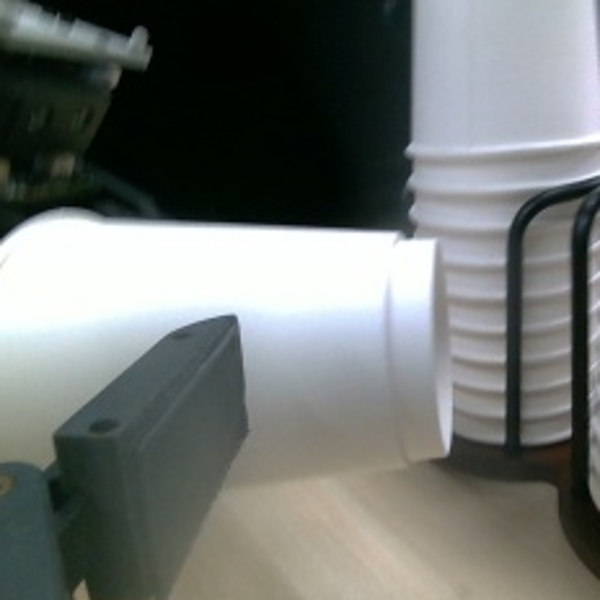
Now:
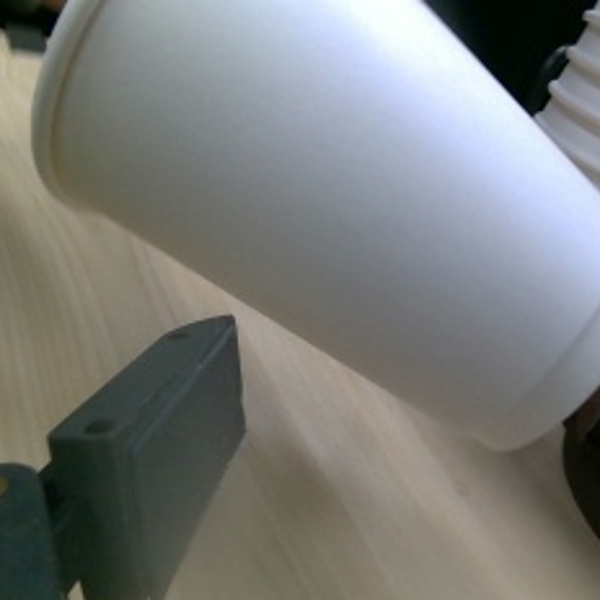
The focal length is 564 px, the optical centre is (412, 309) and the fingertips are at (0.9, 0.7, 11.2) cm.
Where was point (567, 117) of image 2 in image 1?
[430, 234]
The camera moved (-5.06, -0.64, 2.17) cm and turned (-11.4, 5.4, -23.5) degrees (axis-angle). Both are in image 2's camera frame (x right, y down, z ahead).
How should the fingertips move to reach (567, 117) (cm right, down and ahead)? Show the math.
Match in image 1: (430, 234)
Lens distortion: small
Without the rotation = (430, 234) rotated by (11.4, -5.4, 23.5) degrees = (431, 122)
Shift in x = 431 - 567 = -136 px
Pixels from centre = 431 - 412 = 19 px
Depth = (focal length * move right - pixels from centre * move ahead) / shift = (564 * (-5.06) - 19 * 2.17) / (-136) = (-2853.84 - 41.23) / (-136) = -2895.07 / (-136) = 21.3 cm
Right of the camera = (x - centre x) * depth / focal length = (567 - 412) * 21.3 / 564 = 5.9 cm
Down from the camera = (y - centre y) * depth / focal length = (117 - 309) * 21.3 / 564 = -7.3 cm
Offset = (right, down, depth) - fingertips = (5.9, -7.3, 21.3) - (0.9, 0.7, 11.2) = (5.0, -8.0, 10.1) cm
Between the fingers? no
